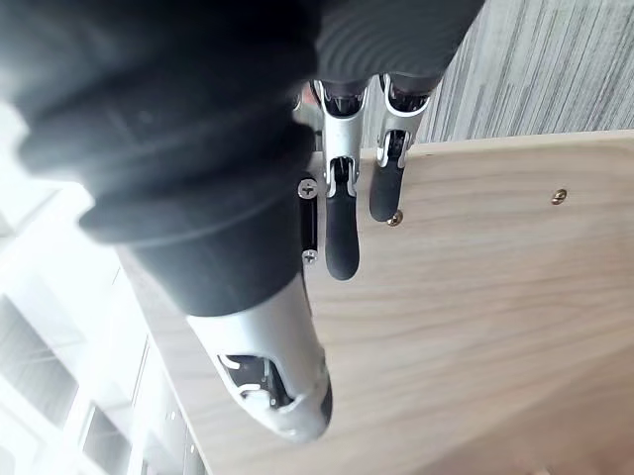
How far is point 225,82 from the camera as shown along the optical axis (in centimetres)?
4.3

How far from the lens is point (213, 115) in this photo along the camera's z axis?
0.044 meters

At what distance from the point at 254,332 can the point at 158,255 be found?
0.028 m

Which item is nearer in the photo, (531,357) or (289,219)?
(289,219)

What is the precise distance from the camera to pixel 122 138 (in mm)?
45

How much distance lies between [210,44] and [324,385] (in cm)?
8.7

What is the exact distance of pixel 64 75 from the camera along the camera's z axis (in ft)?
0.130

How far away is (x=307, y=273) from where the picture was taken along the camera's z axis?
0.576ft

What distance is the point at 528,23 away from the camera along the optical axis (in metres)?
0.785

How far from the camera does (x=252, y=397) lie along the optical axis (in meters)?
0.080

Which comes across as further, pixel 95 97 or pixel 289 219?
pixel 289 219

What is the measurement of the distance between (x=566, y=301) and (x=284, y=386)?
265 millimetres

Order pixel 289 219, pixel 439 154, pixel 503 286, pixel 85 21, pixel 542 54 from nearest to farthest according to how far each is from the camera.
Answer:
pixel 85 21 < pixel 289 219 < pixel 439 154 < pixel 503 286 < pixel 542 54

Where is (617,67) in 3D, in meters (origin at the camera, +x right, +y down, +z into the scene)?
(0.791, -0.461, 0.738)

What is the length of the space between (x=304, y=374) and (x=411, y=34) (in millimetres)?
85

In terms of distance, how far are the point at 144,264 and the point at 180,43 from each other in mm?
41

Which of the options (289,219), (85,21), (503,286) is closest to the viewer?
(85,21)

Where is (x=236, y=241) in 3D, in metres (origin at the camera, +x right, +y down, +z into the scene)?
(-0.014, -0.001, 0.058)

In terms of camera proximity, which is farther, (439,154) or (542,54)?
(542,54)

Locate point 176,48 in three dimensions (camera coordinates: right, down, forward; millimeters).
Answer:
(-17, -26, 39)

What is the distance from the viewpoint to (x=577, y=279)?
23.0 cm

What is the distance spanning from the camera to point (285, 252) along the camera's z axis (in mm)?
66

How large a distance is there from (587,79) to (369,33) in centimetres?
112.1
